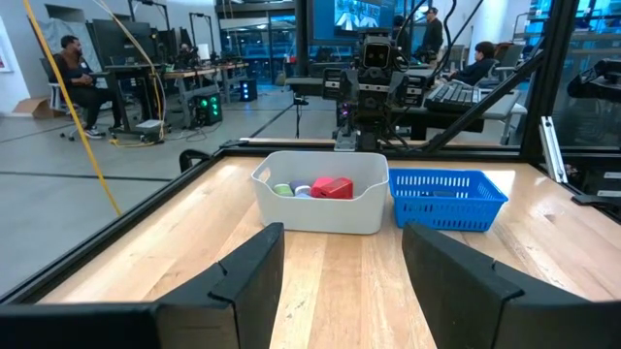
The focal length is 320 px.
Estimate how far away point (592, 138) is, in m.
1.695
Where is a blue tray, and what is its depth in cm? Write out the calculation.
Position in the image: (451, 200)
Edges: (394, 198), (505, 202)
Apparent span = sqrt((505 - 394)^2 + (202 - 198)^2) = 111 px
Physical span: about 14.2 cm
Depth = focal length * physical span / apparent span = 320 * 14.2 / 111 = 40.9 cm
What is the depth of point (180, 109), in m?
4.631
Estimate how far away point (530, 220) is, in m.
0.470
